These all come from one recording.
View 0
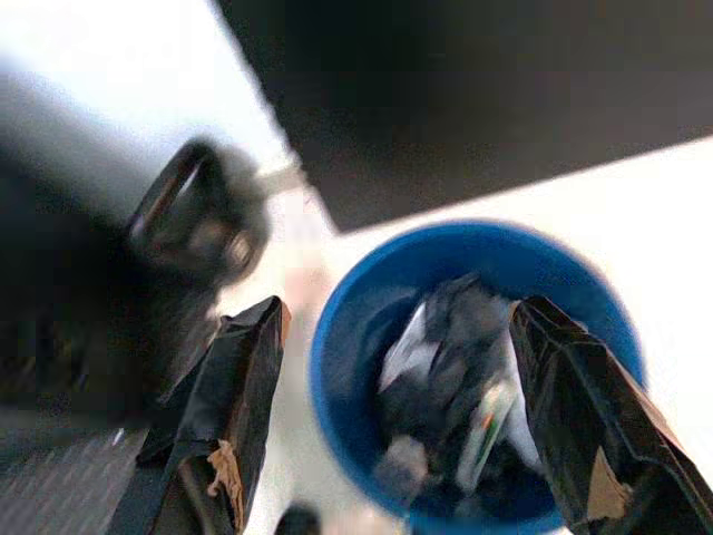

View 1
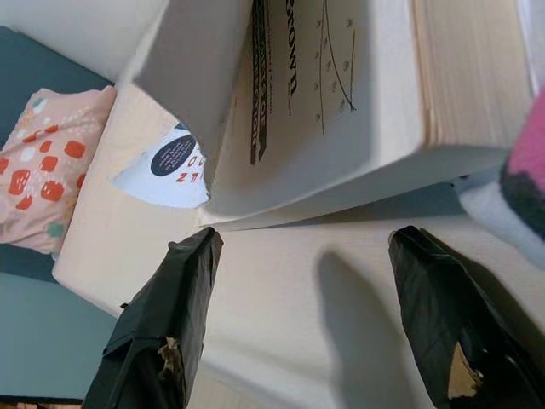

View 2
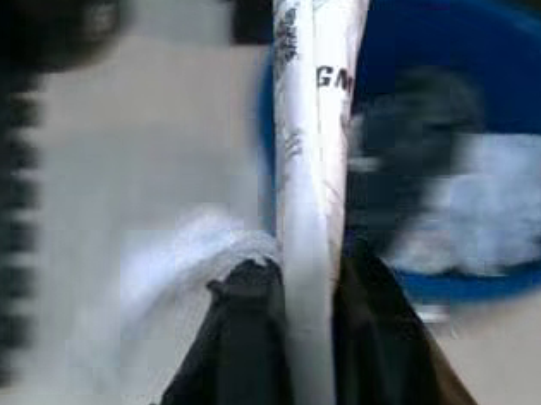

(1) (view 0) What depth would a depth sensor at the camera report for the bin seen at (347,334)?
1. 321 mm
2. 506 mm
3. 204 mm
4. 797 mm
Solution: 2.
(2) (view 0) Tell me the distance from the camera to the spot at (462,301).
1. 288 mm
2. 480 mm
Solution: 2.
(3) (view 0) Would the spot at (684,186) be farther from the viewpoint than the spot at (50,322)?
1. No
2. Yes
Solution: 2.
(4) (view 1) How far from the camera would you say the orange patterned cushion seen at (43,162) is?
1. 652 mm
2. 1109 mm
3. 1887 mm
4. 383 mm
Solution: 2.
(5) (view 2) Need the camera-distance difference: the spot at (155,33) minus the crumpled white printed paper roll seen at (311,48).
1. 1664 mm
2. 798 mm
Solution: 2.
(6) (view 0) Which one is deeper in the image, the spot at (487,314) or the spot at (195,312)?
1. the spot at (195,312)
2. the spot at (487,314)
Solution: 1.
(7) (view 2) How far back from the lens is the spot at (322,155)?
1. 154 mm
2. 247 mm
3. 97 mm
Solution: 3.
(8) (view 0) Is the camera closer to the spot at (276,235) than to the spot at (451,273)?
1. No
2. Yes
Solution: 1.
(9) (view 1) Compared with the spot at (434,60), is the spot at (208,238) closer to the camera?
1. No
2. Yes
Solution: 1.
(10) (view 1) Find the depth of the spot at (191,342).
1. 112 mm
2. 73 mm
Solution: 2.
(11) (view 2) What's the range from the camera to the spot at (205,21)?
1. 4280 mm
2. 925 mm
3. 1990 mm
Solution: 2.
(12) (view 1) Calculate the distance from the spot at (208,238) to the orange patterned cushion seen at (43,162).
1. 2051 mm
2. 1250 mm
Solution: 2.
